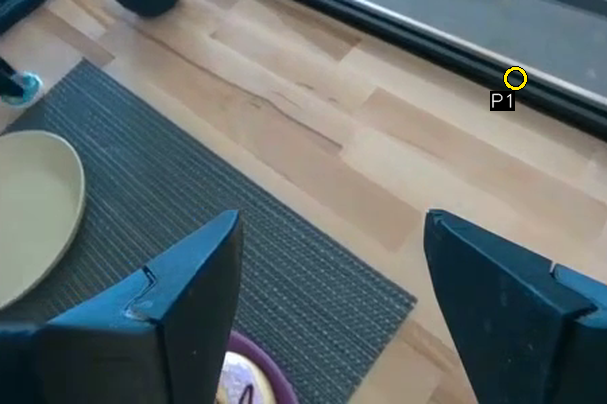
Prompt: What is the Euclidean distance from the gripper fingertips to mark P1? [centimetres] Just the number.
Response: 35.6

